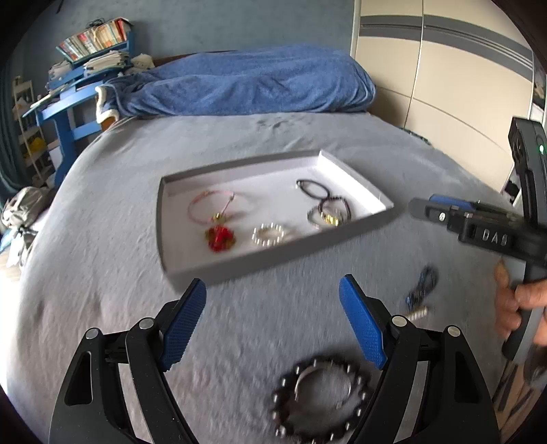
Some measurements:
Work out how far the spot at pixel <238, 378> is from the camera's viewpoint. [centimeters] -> 13.2 centimeters
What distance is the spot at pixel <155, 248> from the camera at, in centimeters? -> 22.7 centimeters
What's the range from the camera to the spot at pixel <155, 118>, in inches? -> 28.4 inches
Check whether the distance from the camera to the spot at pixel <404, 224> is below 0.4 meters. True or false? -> true
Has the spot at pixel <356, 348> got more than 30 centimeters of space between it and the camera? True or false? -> false
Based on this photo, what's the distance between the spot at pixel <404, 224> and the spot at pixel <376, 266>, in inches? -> 4.5 inches
